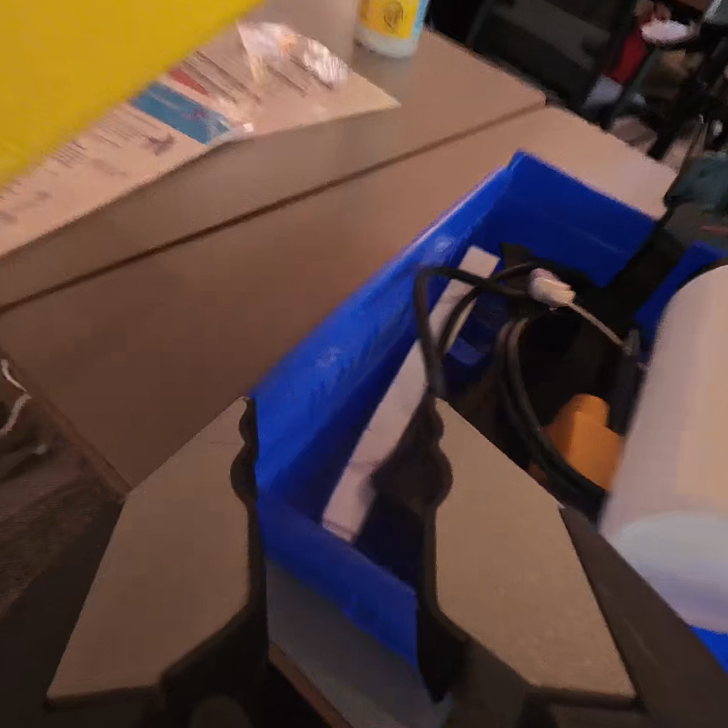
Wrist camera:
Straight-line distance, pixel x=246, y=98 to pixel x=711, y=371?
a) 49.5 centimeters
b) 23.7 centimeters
a) 49.5 centimeters
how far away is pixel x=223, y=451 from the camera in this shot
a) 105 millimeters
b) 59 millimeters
a) 105 millimeters
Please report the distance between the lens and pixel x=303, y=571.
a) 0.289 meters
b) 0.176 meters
b) 0.176 meters
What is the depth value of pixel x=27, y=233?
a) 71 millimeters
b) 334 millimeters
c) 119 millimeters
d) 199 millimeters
b) 334 millimeters
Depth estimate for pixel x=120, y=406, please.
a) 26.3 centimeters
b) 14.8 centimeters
a) 26.3 centimeters
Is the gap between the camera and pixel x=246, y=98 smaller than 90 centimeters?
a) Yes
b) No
a) Yes
